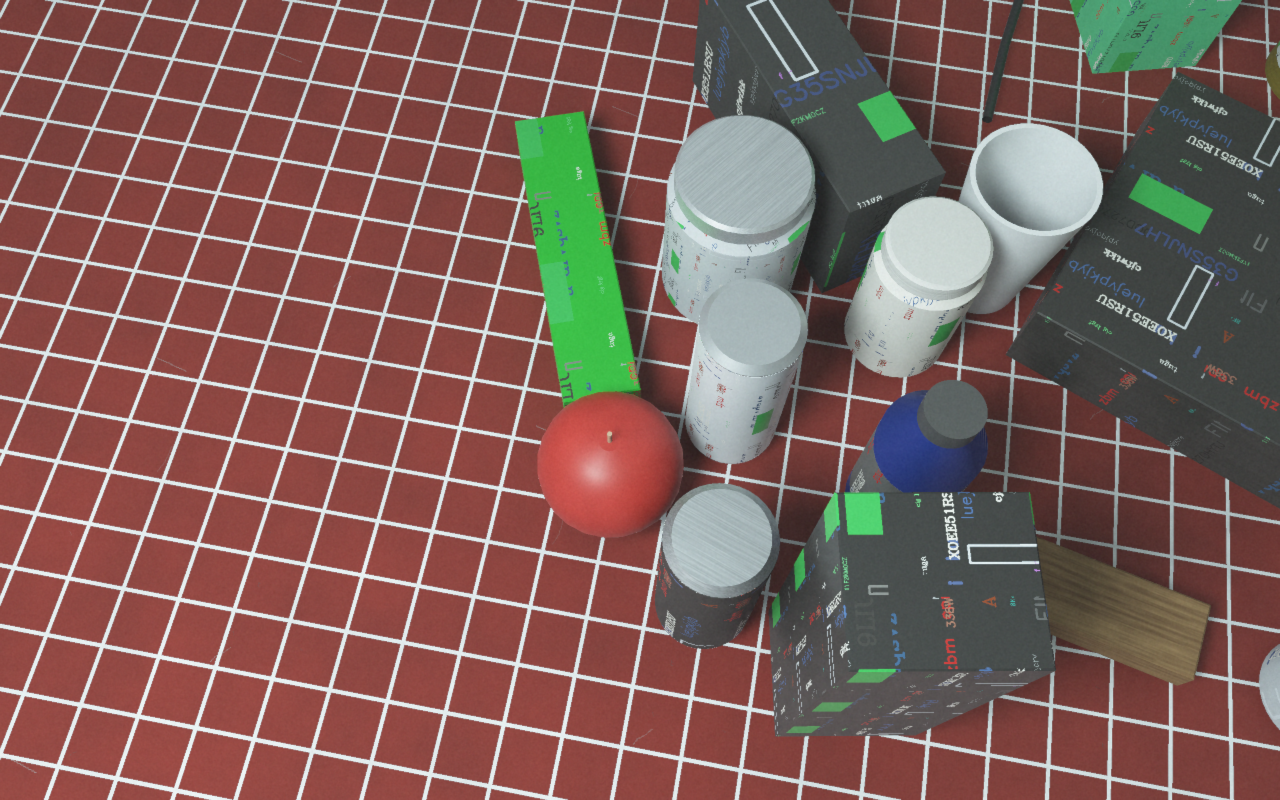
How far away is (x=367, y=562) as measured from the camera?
0.635 m

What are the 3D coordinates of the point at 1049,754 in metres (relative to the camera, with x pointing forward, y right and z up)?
(0.601, 0.217, -0.188)

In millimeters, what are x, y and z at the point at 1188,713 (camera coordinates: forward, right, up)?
(610, 295, -169)

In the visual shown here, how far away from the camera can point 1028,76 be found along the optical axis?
2.529ft

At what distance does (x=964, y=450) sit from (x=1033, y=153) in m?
0.198

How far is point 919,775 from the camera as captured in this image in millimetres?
596

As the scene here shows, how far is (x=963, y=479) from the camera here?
1.824 feet

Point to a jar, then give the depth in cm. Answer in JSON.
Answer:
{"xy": [918, 285], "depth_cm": 58.2}

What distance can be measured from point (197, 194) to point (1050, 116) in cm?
56.2

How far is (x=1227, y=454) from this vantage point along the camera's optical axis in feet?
2.104

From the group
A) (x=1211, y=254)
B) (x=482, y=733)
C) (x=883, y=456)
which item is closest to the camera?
(x=883, y=456)

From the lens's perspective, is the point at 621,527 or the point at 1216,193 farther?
the point at 1216,193

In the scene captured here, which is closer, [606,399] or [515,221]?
[606,399]

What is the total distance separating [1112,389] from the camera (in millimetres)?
655

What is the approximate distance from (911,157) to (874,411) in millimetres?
149

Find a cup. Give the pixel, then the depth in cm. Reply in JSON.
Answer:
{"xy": [1031, 197], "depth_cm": 66.3}

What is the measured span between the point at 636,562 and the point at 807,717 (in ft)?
0.484

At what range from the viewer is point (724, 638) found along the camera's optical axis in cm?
59.6

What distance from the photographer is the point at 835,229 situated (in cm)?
64.4
